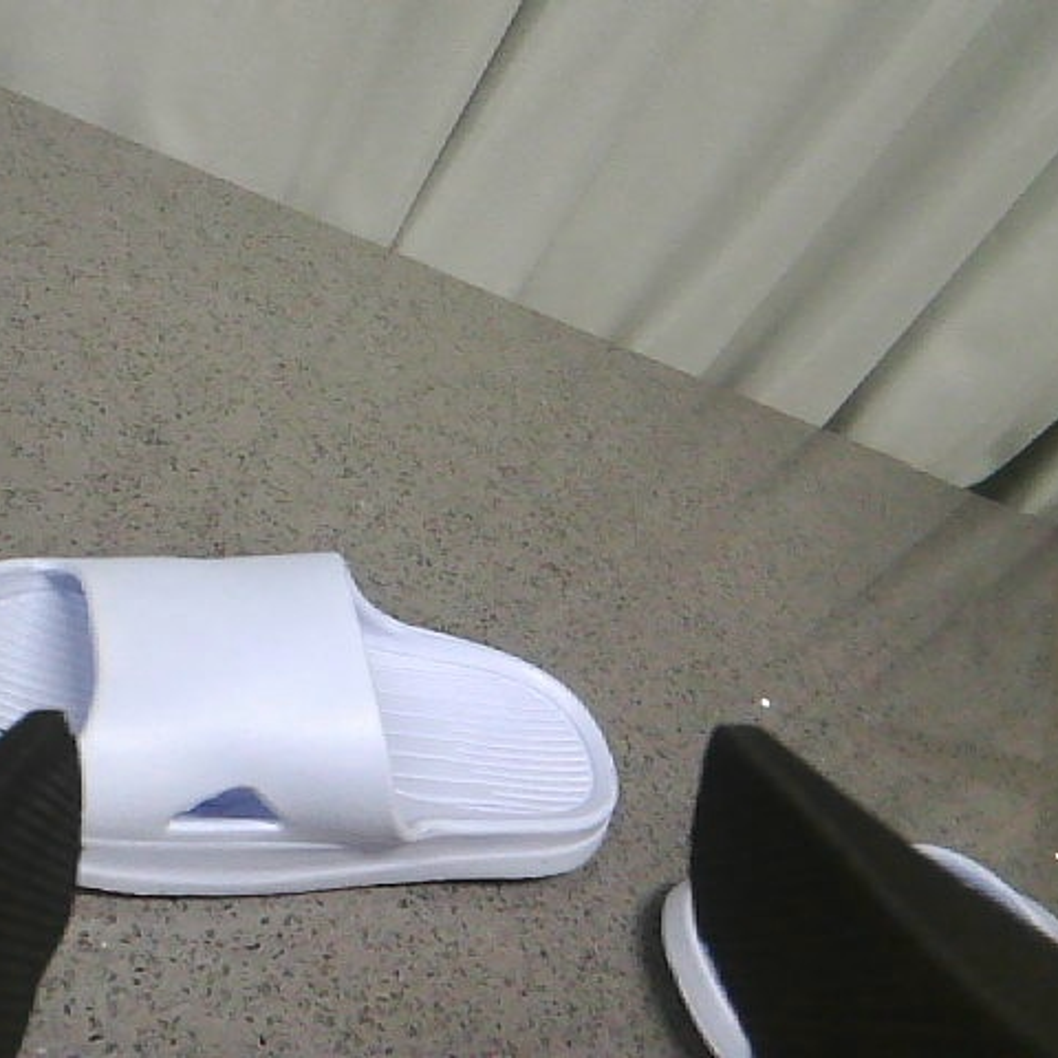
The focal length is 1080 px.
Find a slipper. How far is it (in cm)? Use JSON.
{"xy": [283, 739], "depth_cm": 27.9}
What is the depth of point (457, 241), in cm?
65.8
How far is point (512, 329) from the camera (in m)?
0.66
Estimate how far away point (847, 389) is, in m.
0.82
